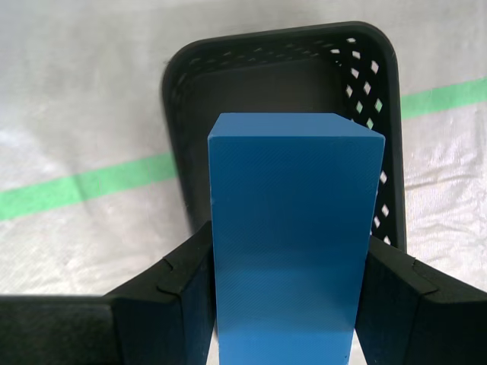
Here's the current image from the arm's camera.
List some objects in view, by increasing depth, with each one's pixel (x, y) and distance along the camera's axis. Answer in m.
- green tape strip: [81, 187], 0.209 m
- black plastic basket: [348, 70], 0.212 m

